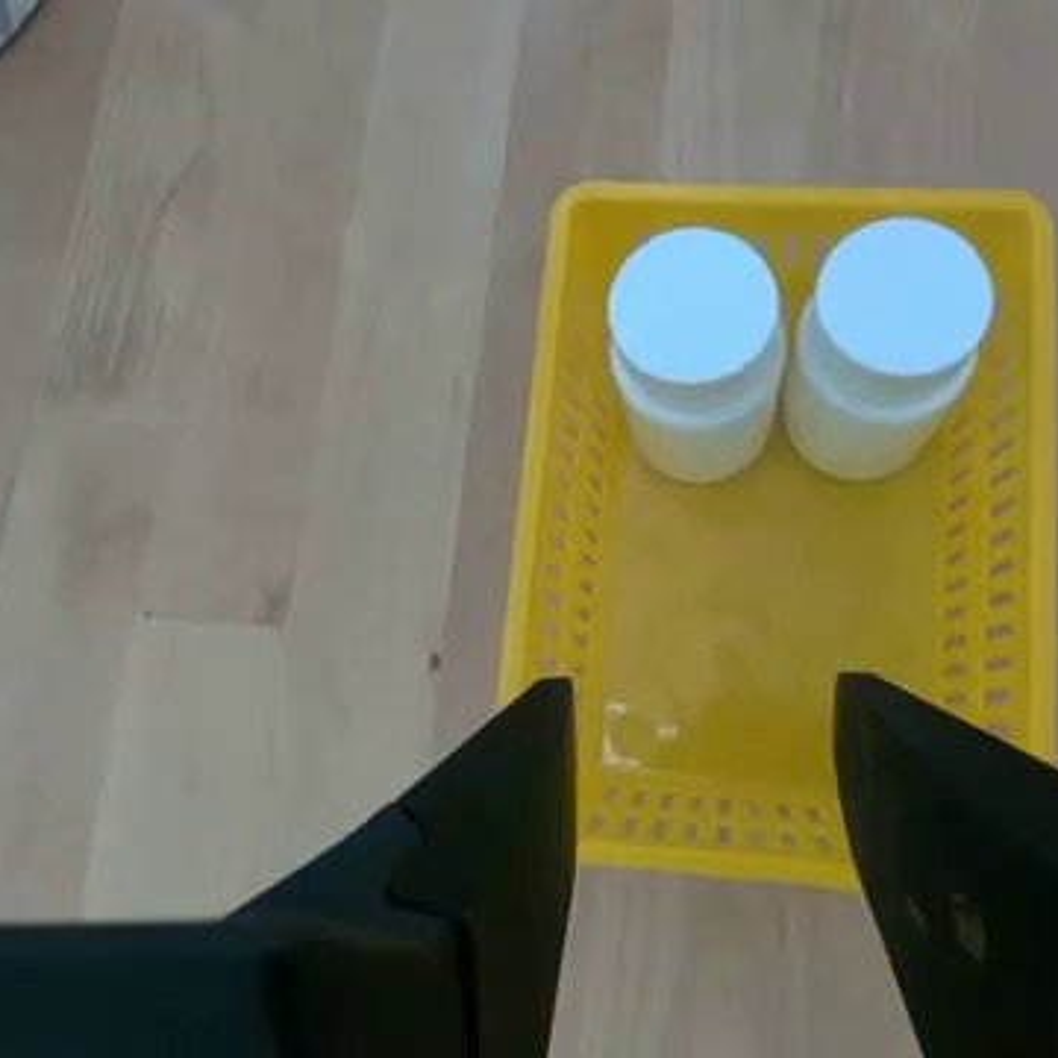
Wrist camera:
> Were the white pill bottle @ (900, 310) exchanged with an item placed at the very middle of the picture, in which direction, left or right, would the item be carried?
Right.
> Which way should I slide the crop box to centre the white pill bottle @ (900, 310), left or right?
Right.
